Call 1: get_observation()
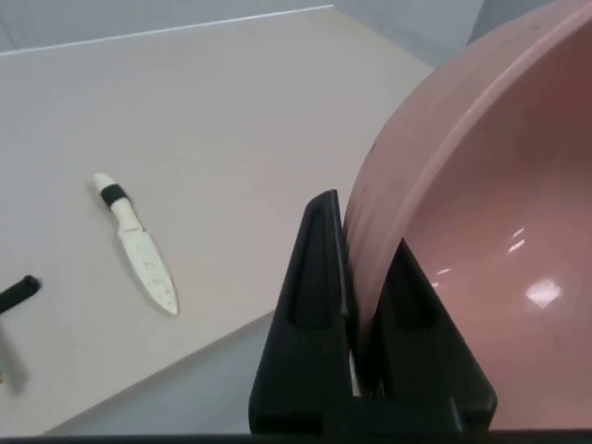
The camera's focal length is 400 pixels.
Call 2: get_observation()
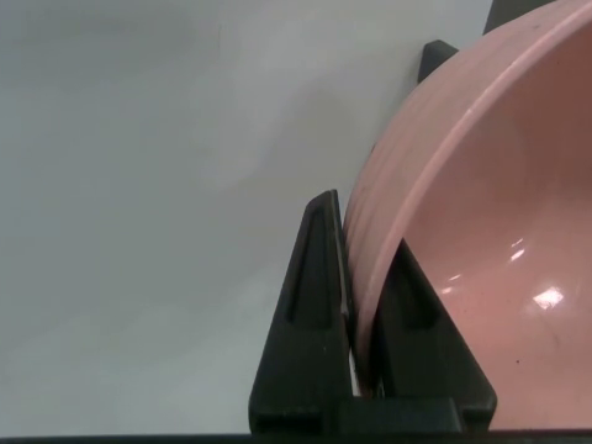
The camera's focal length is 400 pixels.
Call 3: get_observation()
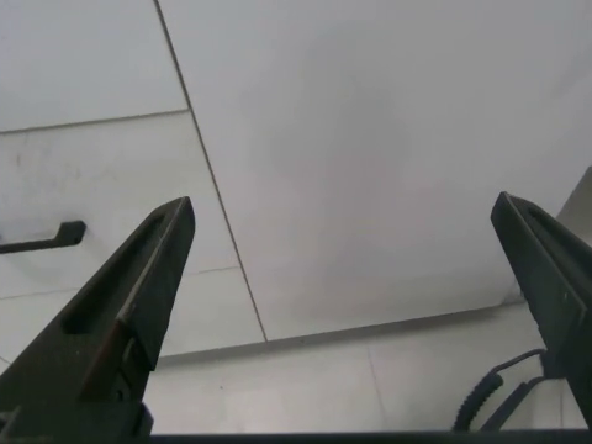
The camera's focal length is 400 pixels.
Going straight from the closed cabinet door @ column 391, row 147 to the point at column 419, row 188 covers 65 millimeters.
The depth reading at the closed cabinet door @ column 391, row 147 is 329 millimeters.
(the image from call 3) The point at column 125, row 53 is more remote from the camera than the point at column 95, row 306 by 162 millimeters.
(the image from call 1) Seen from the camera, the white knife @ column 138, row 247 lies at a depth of 357 millimeters.
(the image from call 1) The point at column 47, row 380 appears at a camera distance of 286 millimeters.
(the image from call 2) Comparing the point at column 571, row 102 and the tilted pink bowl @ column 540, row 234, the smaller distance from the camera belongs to the point at column 571, row 102.
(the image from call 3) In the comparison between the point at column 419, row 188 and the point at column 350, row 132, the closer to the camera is the point at column 350, row 132.
